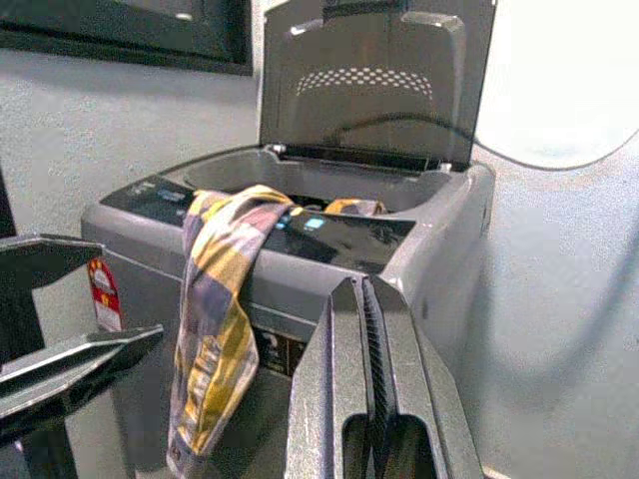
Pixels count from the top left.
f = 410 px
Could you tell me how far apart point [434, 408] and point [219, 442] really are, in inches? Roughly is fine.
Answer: 18
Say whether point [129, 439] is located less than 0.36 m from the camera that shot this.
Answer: nope
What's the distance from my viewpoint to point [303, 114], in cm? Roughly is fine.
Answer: 77
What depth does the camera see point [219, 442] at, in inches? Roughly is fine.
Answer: 18
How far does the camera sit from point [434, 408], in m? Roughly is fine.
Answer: 0.07
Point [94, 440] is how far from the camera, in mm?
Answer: 743
